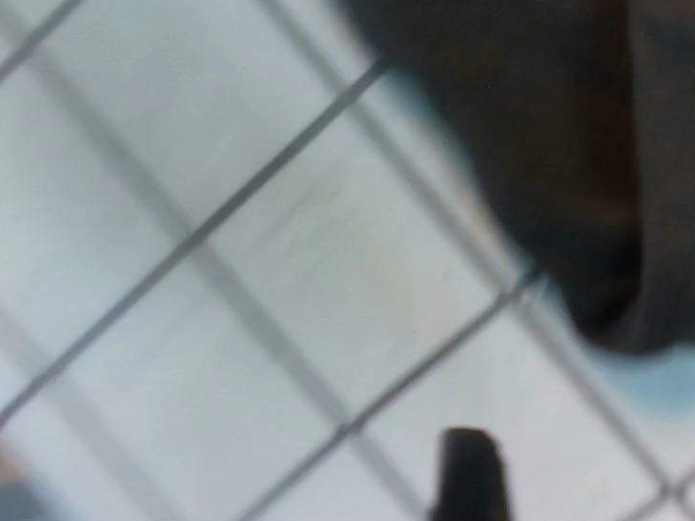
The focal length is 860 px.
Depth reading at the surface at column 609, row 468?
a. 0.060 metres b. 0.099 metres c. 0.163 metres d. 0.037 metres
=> c. 0.163 metres
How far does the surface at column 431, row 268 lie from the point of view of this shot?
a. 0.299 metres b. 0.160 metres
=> b. 0.160 metres
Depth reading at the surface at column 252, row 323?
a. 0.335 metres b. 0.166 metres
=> b. 0.166 metres
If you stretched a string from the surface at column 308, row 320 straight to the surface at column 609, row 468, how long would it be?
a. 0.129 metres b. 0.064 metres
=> b. 0.064 metres
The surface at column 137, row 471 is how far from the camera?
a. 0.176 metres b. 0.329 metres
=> a. 0.176 metres
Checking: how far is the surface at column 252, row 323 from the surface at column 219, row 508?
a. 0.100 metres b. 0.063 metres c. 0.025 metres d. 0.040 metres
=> d. 0.040 metres
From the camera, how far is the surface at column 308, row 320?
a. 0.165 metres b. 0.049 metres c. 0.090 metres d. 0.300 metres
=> a. 0.165 metres
